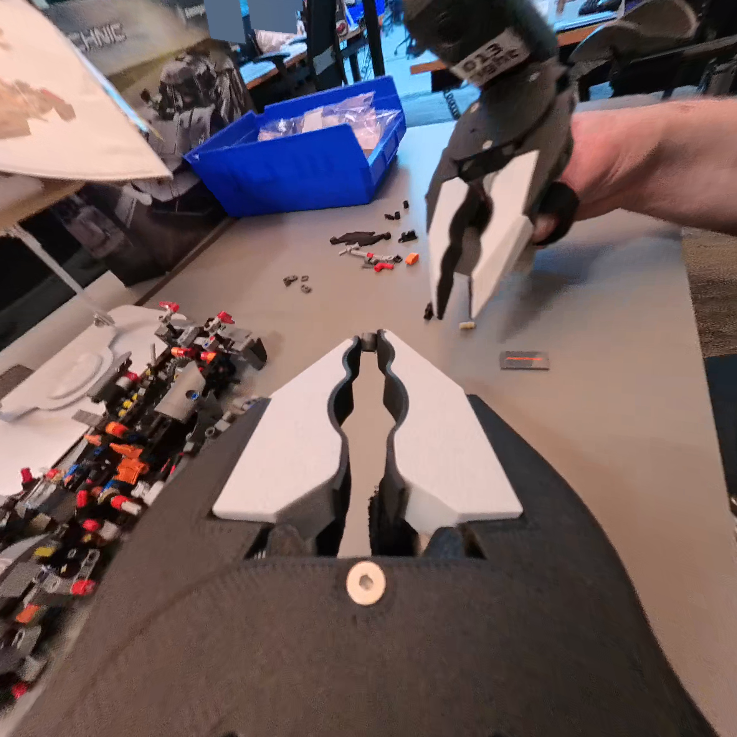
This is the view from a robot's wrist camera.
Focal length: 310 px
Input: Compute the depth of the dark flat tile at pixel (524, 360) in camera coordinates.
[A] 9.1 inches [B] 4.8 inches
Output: [A] 9.1 inches
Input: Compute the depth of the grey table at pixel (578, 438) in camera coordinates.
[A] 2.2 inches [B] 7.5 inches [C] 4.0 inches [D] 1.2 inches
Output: [B] 7.5 inches
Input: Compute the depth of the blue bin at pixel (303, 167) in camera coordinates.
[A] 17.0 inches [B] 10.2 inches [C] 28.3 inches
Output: [A] 17.0 inches
